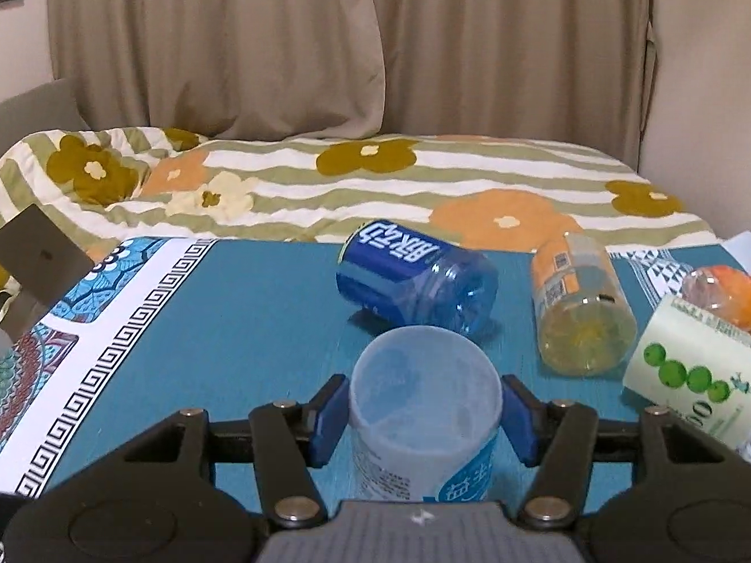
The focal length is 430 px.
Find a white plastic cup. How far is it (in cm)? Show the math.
Location: (423, 390)
Opposite edges: (350, 412), (500, 415)
Apparent size = sqrt((500 - 350)**2 + (415 - 412)**2) = 150 px
Actual size ~ 4.4 cm
Depth = focal length * actual size / apparent size = 430 * 4.4 / 150 = 12.6 cm
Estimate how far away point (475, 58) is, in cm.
125.0
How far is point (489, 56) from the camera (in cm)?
124.0
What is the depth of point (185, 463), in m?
0.066
